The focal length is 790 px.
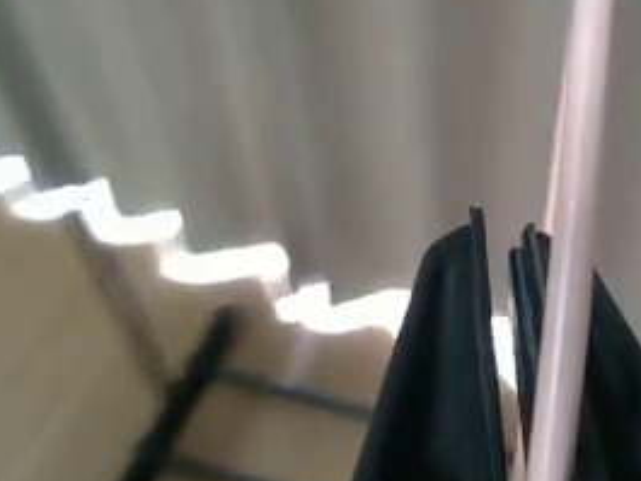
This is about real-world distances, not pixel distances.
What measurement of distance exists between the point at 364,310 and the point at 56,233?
57.3 cm

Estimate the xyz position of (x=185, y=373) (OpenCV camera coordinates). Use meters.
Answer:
(-0.207, 0.210, 1.268)

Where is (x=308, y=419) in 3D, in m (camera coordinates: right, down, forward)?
(-0.016, 0.270, 1.188)

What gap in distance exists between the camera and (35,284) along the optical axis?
4.613 feet

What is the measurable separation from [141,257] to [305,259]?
0.30 meters

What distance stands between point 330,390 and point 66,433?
399 millimetres

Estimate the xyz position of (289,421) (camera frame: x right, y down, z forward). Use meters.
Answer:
(-0.045, 0.274, 1.191)

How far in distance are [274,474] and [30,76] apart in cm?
66.8

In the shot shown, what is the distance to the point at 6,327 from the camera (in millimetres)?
1364

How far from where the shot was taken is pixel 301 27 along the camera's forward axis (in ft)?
2.96

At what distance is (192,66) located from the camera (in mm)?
1032

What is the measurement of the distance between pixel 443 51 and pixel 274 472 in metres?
0.65

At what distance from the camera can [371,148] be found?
1027mm

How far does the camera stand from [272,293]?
1.33 m

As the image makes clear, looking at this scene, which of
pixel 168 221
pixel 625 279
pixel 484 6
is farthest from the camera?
pixel 168 221

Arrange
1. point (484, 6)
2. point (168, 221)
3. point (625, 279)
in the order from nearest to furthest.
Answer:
point (484, 6) < point (625, 279) < point (168, 221)

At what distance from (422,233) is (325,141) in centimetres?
20.2

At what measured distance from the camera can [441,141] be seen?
961mm

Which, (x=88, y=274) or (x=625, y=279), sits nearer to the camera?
(x=625, y=279)

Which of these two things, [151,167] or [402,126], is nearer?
[402,126]

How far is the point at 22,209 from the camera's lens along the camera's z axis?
1.51 meters

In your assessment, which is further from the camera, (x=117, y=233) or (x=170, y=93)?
(x=117, y=233)

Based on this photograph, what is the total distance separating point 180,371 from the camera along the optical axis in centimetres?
126.9
